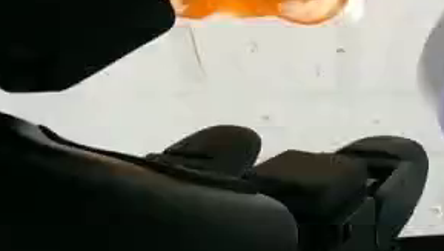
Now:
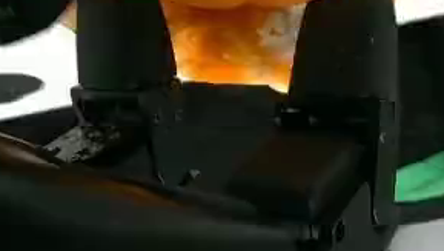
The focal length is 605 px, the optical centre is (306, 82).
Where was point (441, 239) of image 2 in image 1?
out of view
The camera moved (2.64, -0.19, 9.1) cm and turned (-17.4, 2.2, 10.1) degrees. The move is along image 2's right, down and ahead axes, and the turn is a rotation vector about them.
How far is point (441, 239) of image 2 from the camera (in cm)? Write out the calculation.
Match in image 1: out of view, so can't triangulate
Depth by eye ≈ 202.6 cm
